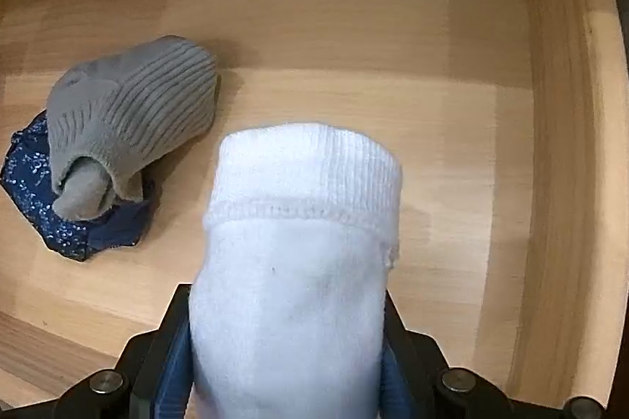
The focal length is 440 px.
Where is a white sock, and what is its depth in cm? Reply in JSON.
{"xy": [289, 306], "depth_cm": 9.0}
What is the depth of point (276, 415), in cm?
8.6
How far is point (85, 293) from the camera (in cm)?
22.9
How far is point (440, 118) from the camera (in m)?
0.20
